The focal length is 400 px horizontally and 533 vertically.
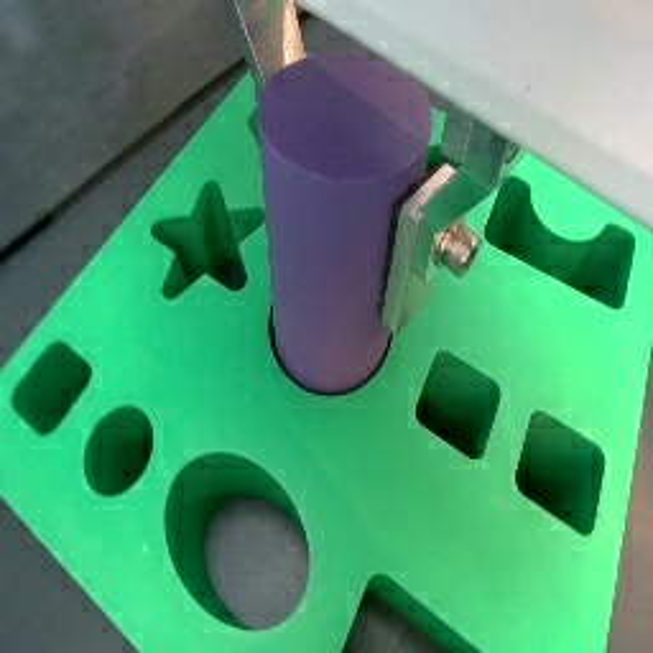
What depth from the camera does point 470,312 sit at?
16.9 cm

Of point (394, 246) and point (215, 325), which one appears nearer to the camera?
point (394, 246)

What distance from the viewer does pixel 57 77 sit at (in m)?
0.263

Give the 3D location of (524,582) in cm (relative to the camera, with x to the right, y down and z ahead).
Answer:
(6.7, 6.2, 12.9)

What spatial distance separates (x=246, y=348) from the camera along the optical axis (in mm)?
167

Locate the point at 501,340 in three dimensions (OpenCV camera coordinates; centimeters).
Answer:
(7.5, 0.3, 16.4)

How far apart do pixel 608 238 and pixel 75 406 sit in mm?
246

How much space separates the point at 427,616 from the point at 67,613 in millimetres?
155

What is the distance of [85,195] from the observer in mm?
277

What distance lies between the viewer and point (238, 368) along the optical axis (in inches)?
6.43

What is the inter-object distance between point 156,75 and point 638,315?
31.5 centimetres

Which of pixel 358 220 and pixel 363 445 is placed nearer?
pixel 358 220

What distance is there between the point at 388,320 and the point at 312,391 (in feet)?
0.138

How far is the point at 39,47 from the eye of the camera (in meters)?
0.257

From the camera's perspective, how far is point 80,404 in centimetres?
16.0

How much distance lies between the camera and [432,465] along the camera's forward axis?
145 millimetres

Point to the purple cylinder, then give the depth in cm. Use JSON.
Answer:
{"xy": [332, 218], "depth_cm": 11.1}
